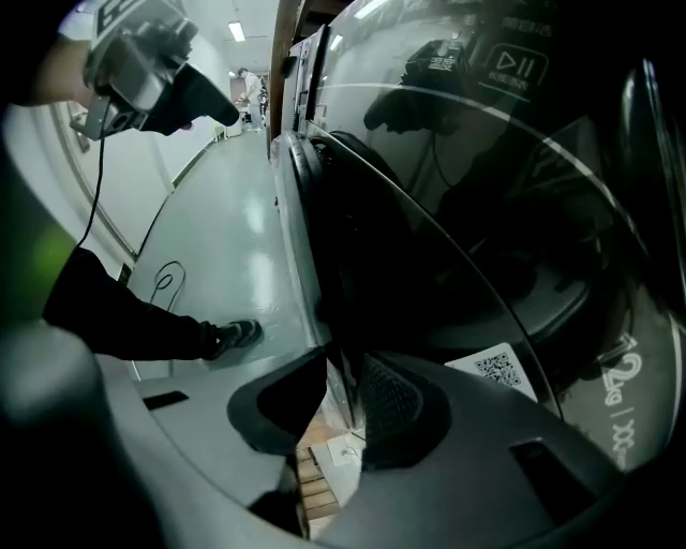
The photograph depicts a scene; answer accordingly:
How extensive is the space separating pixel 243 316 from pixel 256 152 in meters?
2.37

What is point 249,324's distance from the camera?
24.05 inches

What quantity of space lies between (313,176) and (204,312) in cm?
92.5

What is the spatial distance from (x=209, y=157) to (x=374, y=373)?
330.0 cm

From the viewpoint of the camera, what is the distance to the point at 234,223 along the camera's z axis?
1023 mm

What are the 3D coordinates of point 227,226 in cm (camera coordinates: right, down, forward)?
(-84.4, -31.6, 100.2)

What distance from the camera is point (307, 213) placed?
10.0 centimetres

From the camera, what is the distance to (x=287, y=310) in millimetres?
724

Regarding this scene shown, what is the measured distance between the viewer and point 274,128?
112.4 cm

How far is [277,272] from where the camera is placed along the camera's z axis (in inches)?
32.87

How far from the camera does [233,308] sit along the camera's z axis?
2.279 feet

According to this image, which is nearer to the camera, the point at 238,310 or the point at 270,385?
the point at 270,385

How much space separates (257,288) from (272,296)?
9.8cm

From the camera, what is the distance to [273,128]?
112.0 centimetres

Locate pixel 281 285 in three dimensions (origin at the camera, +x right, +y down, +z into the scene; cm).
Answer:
(-32.3, 7.8, 79.3)

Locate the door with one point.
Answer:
(429, 248)
